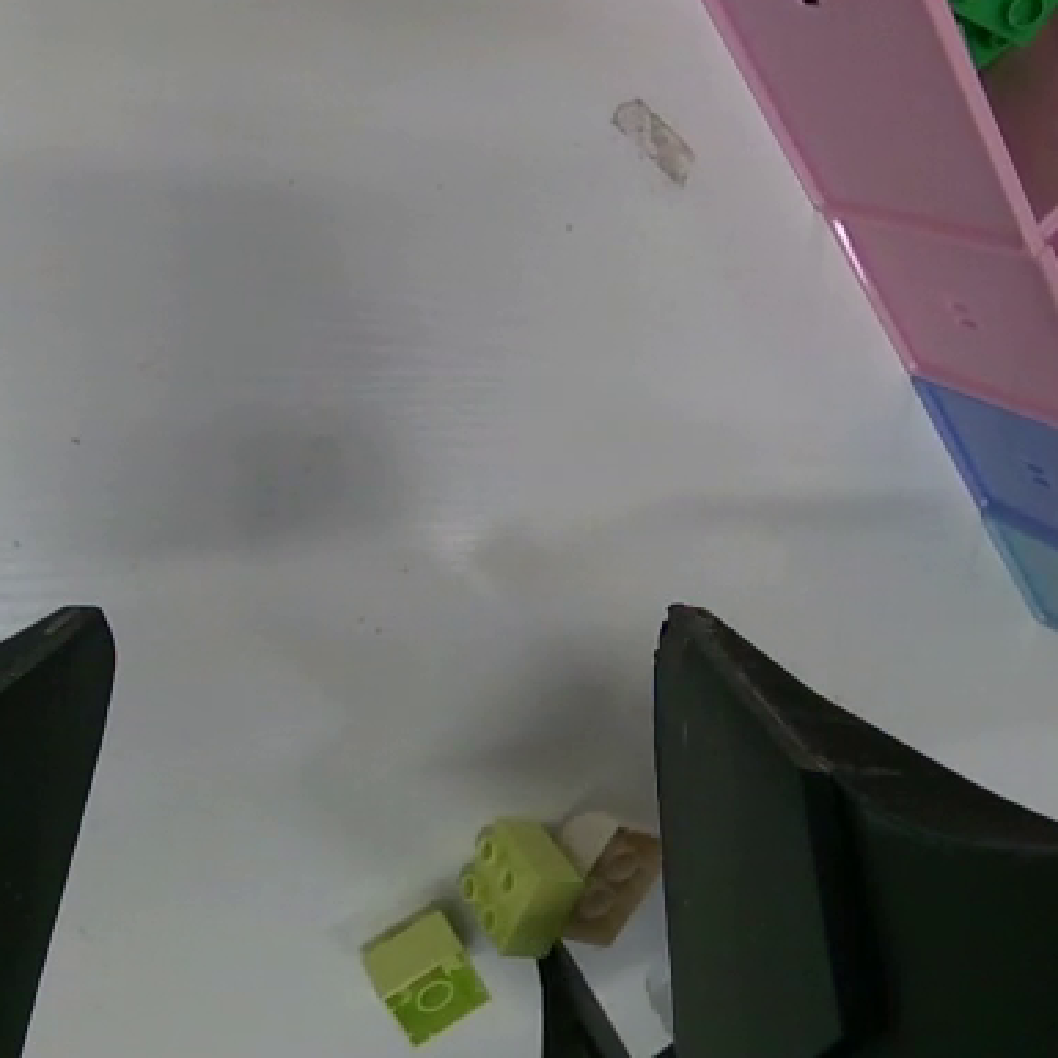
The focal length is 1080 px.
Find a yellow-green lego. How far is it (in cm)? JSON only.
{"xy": [518, 886], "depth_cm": 34.2}
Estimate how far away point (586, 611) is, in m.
0.344
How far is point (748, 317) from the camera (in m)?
0.323
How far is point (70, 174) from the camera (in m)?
0.241
